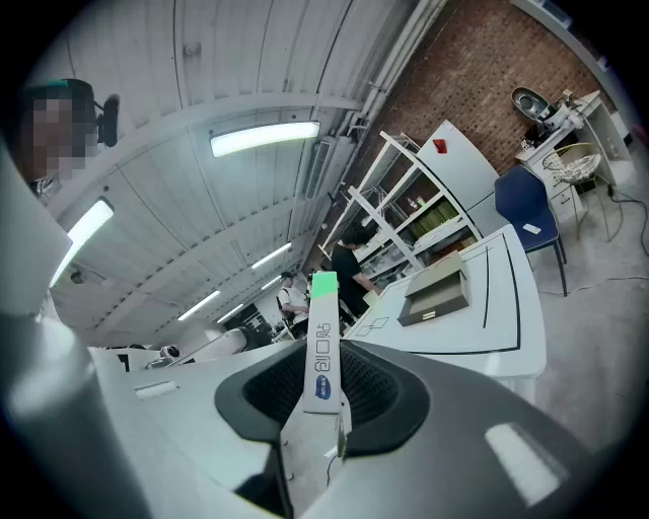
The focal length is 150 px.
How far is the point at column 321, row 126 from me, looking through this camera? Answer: The point at column 321, row 126 appears at a camera distance of 1.84 m.
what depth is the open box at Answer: The depth at the open box is 0.48 m.
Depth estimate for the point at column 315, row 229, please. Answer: The z-distance from the camera to the point at column 315, row 229 is 4.79 m.
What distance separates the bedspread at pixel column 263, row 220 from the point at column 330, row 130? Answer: The camera can't see the bedspread from here.
